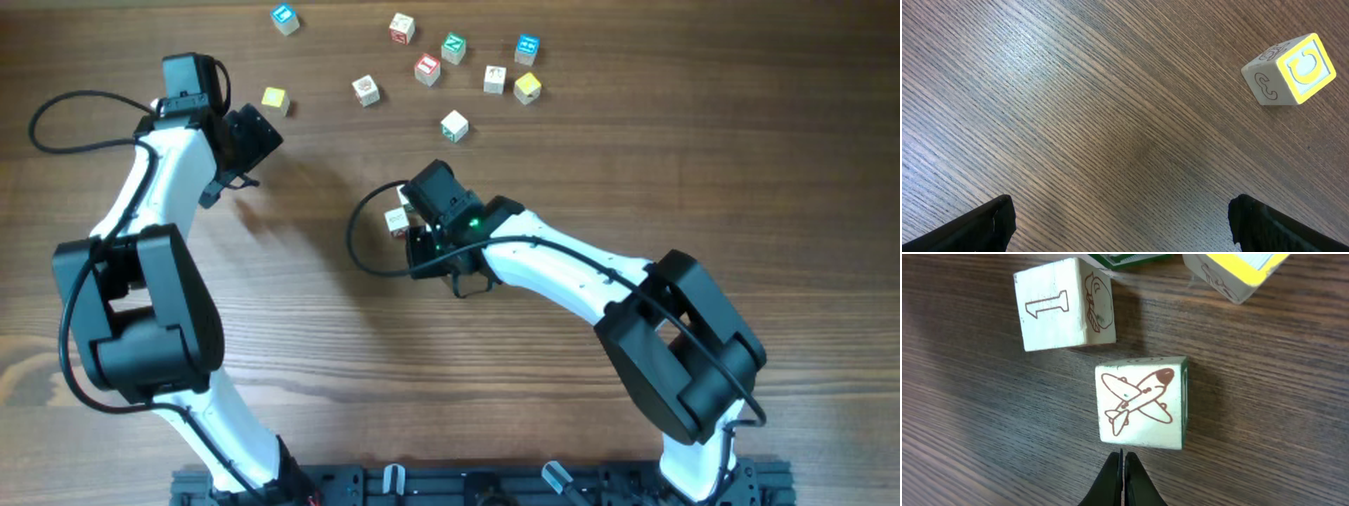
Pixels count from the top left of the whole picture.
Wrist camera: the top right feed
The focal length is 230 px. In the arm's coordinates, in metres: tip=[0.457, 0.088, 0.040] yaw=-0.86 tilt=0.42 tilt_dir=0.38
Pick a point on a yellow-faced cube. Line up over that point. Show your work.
Yellow-faced cube: pixel (1290, 68)
Going straight down, the gripper lands at: (1113, 174)
Error right in the picture: about 0.095 m
Error up in the picture: about 0.065 m
Picture right, in the arm's axes = (cos(yaw), sin(yaw)) = (cos(-0.86), sin(-0.86)) = (0.652, -0.758)
Picture up, in the arm's axes = (-sin(yaw), cos(yaw)) = (0.758, 0.652)
Move = error right * picture right + error up * picture up = 0.095 * (0.652, -0.758) + 0.065 * (0.758, 0.652) = (0.111, -0.030) m
New position = tip + move = (0.457, 0.088) + (0.111, -0.030) = (0.568, 0.058) m
Distance to move = sqrt(0.111^2 + (-0.030)^2) = 0.115 m
Lined up before moving (within 0.02 m)? 0.115 >= 0.02, so no
